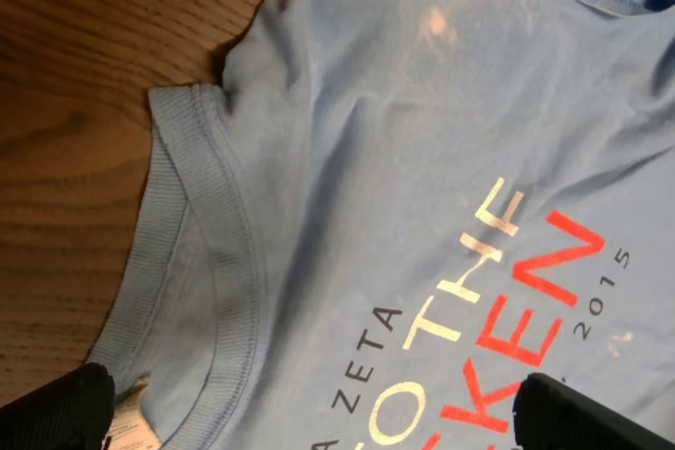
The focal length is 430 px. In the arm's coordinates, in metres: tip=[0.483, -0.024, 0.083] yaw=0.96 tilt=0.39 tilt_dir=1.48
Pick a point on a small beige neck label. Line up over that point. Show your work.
Small beige neck label: pixel (136, 444)
Where the gripper would land: (243, 265)
Error right in the picture ≈ -0.048 m
Error up in the picture ≈ -0.073 m
Picture right, in the arm's axes = (cos(yaw), sin(yaw)) = (cos(0.96), sin(0.96)) = (0.574, 0.819)
Picture up, in the arm's axes = (-sin(yaw), cos(yaw)) = (-0.819, 0.574)
Move = error right × picture right + error up × picture up = -0.048 × (0.574, 0.819) + (-0.073) × (-0.819, 0.574) = (0.032, -0.081) m
Goal = tip + move = (0.483, -0.024) + (0.032, -0.081) = (0.515, -0.105) m
Distance to move = √(0.032² + (-0.081)²) = 0.087 m
Lined up before the move (within 0.02 m)? 0.087 ≥ 0.02, so no
